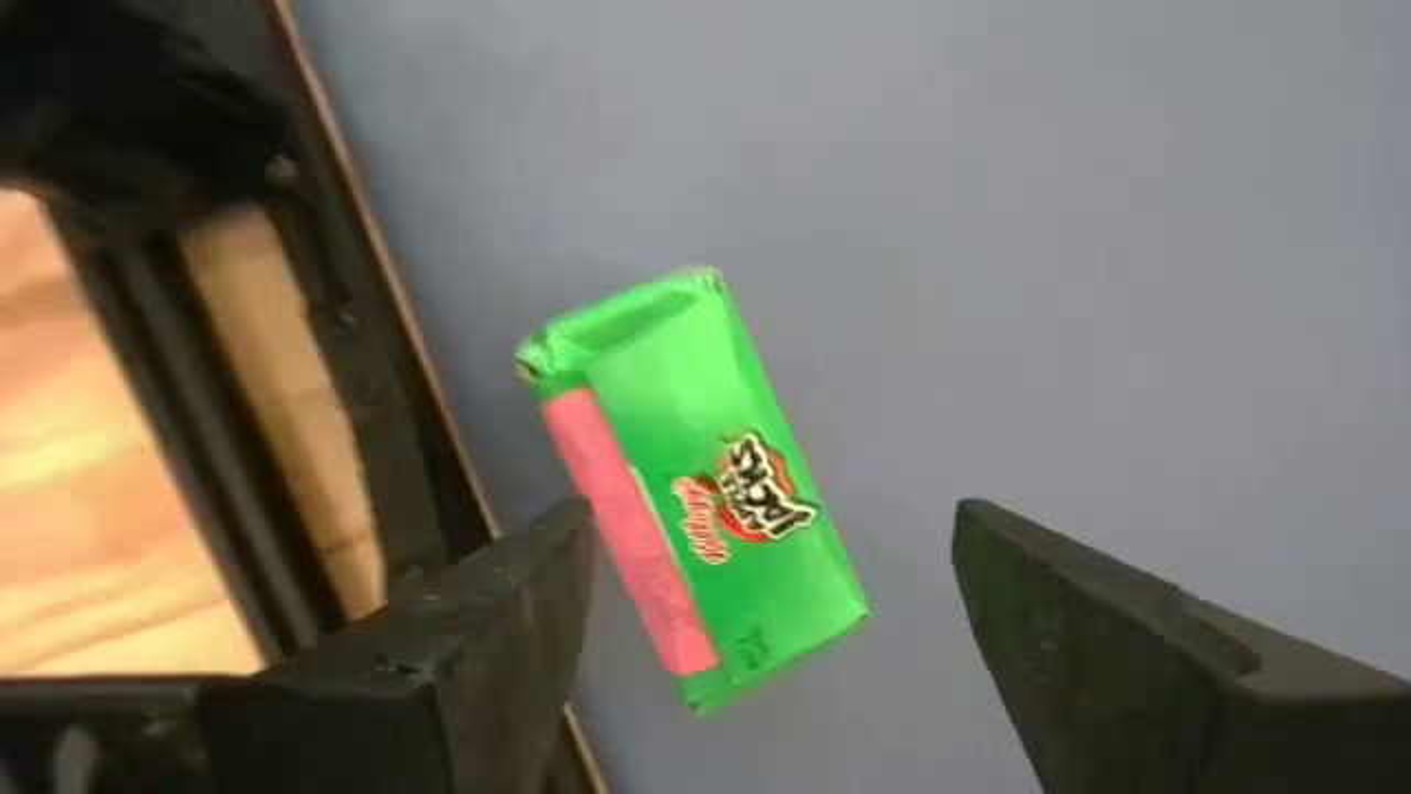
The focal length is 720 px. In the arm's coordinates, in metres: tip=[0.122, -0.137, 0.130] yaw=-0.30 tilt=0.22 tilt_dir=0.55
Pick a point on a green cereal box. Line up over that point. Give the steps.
Green cereal box: pixel (693, 523)
Going straight down, the gripper lands at: (741, 474)
Gap right in the picture ≈ -0.010 m
Gap up in the picture ≈ -0.009 m
Picture right, in the arm's axes = (cos(yaw), sin(yaw)) = (cos(-0.30), sin(-0.30)) = (0.955, -0.296)
Picture up, in the arm's axes = (-sin(yaw), cos(yaw)) = (0.296, 0.955)
Move = gap right × picture right + gap up × picture up = -0.010 × (0.955, -0.296) + (-0.009) × (0.296, 0.955) = (-0.012, -0.006) m
New position = tip + move = (0.122, -0.137) + (-0.012, -0.006) = (0.110, -0.143) m
Distance to move = √((-0.012)² + (-0.006)²) = 0.013 m
Lined up before moving (within 0.02 m)? 0.013 < 0.02, so yes
